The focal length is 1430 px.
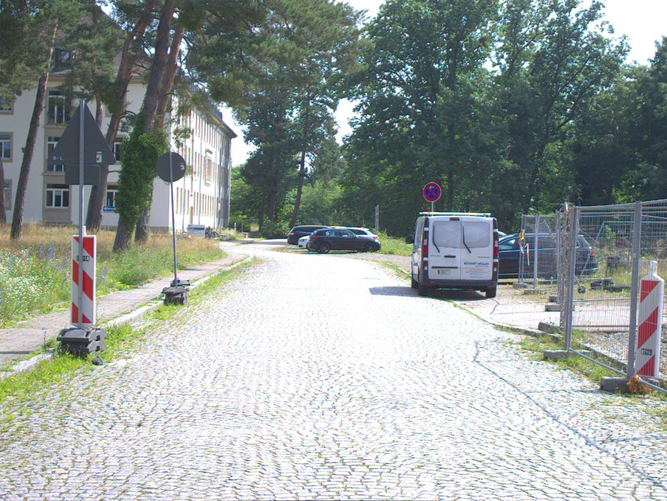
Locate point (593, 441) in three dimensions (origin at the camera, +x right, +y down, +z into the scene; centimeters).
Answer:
(192, 140, 1056)

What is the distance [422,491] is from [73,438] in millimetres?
3151

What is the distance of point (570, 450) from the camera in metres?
10.2

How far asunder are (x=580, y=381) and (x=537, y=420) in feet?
12.1

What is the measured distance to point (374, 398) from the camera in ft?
42.0

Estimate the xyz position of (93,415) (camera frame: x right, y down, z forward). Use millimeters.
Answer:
(-1941, 1321, 11549)

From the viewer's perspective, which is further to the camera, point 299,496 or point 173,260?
point 173,260

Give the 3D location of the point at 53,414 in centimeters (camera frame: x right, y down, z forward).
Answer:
(-225, 131, 1147)

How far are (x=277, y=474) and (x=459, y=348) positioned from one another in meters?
10.5

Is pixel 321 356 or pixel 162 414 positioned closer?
pixel 162 414

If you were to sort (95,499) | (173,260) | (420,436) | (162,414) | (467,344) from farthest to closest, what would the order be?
(173,260), (467,344), (162,414), (420,436), (95,499)

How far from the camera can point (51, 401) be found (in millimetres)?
12305

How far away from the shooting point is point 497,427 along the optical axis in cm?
1121

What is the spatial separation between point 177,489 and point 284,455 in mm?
1432

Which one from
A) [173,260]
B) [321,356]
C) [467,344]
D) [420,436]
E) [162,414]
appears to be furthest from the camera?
[173,260]

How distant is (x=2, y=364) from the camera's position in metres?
14.6

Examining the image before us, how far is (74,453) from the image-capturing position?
9492 millimetres

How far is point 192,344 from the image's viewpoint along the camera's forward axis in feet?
60.7

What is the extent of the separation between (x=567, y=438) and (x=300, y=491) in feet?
10.6

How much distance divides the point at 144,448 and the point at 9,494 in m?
1.82

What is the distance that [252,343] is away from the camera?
61.5ft

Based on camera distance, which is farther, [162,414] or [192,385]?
[192,385]

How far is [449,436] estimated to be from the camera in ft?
34.9
